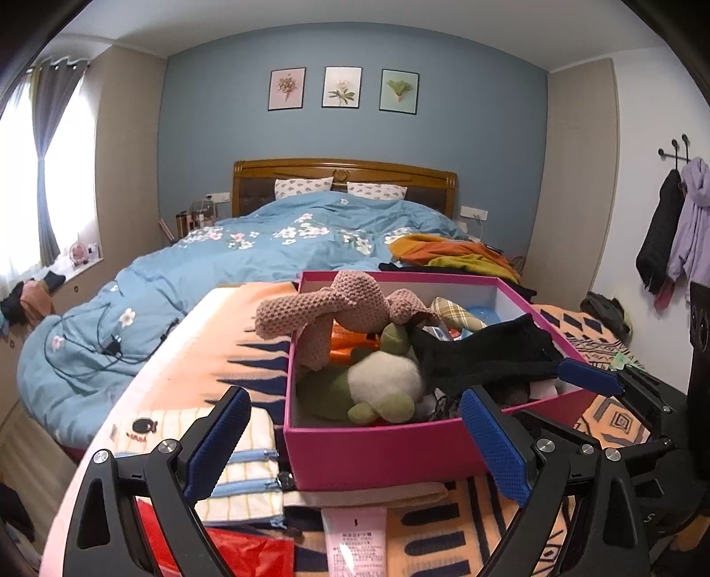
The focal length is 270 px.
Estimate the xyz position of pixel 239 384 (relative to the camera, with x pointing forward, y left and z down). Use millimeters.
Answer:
(304, 142, 86)

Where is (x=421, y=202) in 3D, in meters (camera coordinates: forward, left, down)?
(1.888, -0.484, -0.825)

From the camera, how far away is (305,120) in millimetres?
1710

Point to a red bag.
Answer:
(249, 551)

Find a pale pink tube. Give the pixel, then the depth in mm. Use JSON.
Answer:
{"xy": [355, 542], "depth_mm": 146}

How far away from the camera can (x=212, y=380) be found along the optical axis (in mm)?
301

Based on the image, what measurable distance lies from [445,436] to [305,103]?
229.8 cm

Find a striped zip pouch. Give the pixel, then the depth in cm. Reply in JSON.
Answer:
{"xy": [240, 466], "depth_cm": 19.8}

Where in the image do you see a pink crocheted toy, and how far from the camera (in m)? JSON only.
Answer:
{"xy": [329, 311], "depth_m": 0.234}

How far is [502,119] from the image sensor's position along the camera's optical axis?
1573 millimetres

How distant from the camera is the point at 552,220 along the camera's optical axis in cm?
170.8

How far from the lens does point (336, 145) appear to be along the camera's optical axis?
1.81 m

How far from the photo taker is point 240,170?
185.1 centimetres

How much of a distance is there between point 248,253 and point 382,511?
2.827ft

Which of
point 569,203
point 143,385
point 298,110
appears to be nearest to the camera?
point 143,385

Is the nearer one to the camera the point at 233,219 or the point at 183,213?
the point at 233,219

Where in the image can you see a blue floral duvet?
(266,249)

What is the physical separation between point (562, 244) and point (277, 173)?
225.8 cm

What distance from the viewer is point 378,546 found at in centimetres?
14.5

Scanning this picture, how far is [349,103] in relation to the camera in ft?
5.36

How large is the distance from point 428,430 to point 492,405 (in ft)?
0.23
